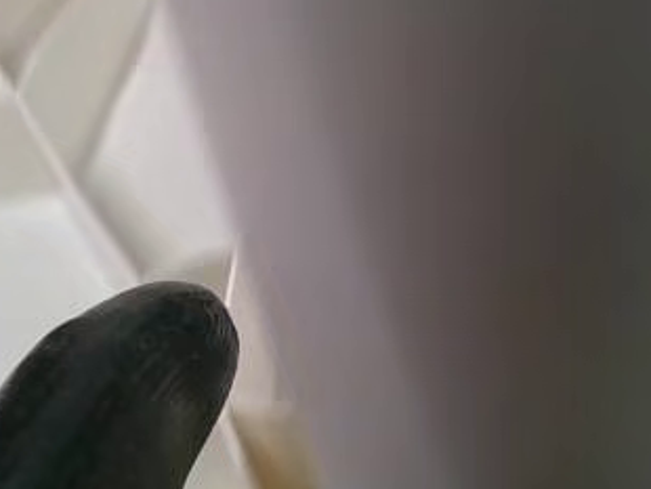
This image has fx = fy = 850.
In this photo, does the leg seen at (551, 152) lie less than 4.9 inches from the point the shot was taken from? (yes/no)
yes
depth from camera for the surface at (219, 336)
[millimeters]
around 90 millimeters
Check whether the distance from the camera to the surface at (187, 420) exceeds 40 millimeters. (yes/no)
yes
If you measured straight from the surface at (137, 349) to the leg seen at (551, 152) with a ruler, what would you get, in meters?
around 0.043 meters
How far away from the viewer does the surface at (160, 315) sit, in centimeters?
around 8.4 centimeters
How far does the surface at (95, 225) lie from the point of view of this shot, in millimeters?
around 194 millimeters
